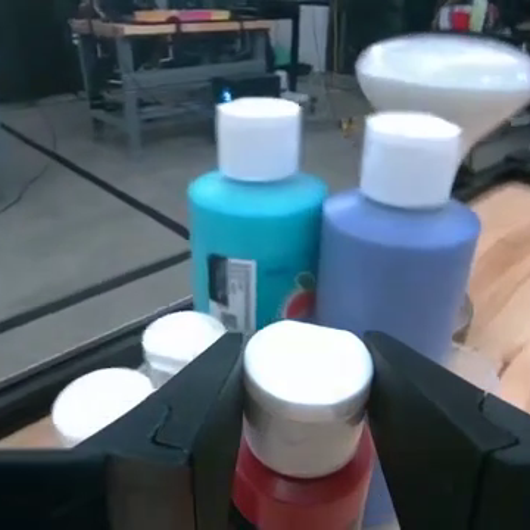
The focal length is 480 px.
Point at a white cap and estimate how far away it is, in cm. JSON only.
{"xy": [258, 119], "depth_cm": 14.6}
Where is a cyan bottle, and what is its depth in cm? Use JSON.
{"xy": [255, 199], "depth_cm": 15.3}
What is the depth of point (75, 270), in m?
2.039
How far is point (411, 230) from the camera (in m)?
0.133
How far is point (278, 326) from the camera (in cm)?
10.6
